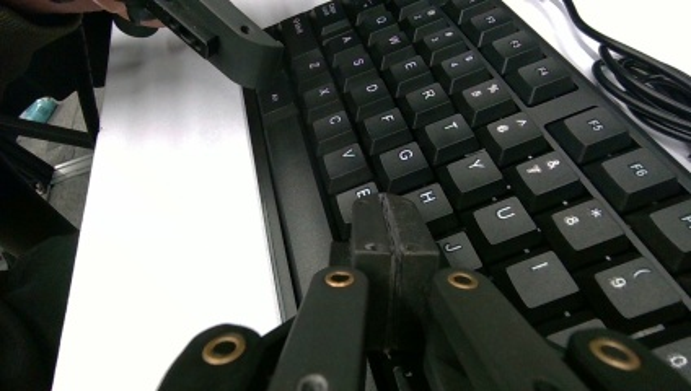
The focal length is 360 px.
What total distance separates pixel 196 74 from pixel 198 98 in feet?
0.076

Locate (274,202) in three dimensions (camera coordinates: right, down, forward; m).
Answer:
(-0.027, 0.003, 0.133)

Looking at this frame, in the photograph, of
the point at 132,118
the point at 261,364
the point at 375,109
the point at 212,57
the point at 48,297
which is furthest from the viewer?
the point at 48,297

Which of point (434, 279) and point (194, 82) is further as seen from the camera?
point (194, 82)

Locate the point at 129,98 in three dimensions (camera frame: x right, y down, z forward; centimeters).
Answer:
(-13.1, -5.9, 21.4)

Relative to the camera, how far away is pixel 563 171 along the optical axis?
108mm

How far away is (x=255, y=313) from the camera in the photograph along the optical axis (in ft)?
0.415

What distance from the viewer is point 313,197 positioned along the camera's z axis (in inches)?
5.02

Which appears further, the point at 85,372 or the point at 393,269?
the point at 85,372

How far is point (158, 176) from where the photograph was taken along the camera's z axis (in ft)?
0.569

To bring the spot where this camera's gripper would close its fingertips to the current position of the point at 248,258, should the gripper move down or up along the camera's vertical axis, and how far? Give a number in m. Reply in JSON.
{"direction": "down", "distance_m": 0.018}

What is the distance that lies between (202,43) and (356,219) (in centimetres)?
7.1

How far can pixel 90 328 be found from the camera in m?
0.138

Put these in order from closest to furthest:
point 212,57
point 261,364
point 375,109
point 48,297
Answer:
point 261,364 < point 212,57 < point 375,109 < point 48,297

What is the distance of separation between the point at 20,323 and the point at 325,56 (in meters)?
0.250

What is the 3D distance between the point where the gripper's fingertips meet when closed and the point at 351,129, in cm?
4.2

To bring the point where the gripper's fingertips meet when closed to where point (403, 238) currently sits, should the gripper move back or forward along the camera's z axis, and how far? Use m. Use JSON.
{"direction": "back", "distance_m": 0.038}

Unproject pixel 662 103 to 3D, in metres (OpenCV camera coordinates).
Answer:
(0.113, -0.033, 0.126)

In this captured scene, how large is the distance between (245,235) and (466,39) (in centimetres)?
12.5

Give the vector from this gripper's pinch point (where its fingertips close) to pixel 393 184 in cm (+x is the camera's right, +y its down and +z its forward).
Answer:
(0.8, -1.0, 0.9)

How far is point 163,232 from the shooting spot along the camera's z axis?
15.5 centimetres

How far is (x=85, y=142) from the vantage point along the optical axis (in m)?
1.113

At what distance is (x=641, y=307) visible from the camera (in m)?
0.085

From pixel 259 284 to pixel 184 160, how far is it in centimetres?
8.2

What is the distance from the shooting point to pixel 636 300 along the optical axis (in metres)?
0.086

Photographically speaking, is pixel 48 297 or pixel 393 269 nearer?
pixel 393 269
